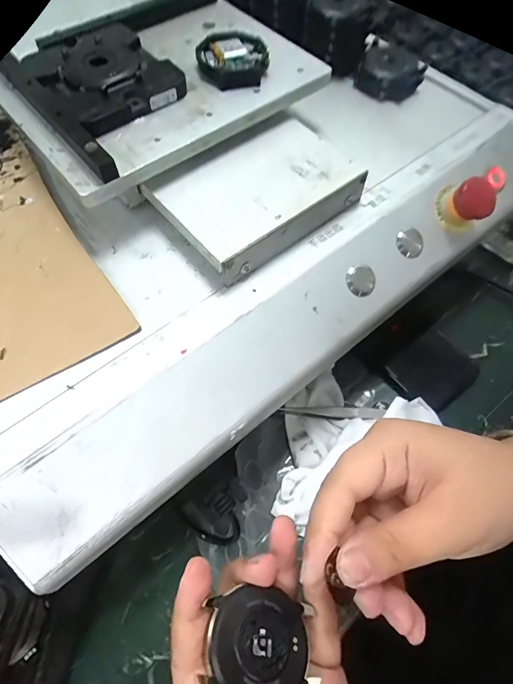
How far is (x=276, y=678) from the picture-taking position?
0.530 feet

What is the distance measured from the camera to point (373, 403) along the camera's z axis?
1.205 feet

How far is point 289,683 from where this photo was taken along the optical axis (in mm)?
162

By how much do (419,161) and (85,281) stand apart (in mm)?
244

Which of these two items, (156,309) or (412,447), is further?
(156,309)

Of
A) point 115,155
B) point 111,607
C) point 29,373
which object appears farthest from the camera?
point 111,607

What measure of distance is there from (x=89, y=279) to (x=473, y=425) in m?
0.340

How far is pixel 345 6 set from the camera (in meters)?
0.319

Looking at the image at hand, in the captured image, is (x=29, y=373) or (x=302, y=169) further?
(x=302, y=169)

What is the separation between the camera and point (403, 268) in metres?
0.275

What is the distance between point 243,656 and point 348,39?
0.430 m

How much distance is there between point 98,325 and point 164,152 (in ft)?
0.364

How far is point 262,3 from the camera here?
33.9cm

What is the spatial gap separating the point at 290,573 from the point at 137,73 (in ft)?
1.017

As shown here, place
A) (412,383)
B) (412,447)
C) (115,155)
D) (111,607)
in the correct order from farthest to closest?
1. (412,383)
2. (111,607)
3. (115,155)
4. (412,447)

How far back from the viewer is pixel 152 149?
24.0cm

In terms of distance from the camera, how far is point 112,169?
0.223 m

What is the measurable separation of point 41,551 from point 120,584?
0.121 metres

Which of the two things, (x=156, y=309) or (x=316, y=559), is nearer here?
(x=316, y=559)

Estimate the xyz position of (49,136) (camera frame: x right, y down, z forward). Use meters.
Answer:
(-0.129, -0.127, 0.245)

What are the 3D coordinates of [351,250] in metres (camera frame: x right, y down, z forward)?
(0.063, -0.060, 0.260)

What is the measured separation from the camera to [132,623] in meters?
0.281

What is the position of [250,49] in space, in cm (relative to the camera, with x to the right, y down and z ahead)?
(-0.4, -20.5, 27.7)
